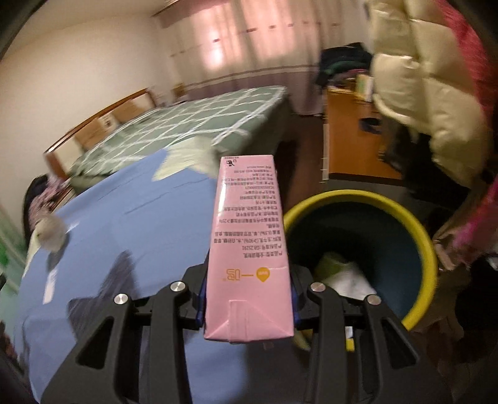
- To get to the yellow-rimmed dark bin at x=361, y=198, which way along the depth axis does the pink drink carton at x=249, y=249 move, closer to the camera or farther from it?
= farther
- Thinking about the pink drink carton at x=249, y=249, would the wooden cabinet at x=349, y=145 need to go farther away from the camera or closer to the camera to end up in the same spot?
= closer
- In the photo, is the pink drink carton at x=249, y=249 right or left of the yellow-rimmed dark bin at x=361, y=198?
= left
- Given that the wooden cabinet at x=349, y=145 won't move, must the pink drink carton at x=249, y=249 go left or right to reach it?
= right
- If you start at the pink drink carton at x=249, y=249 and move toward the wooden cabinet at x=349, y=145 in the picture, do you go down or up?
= up
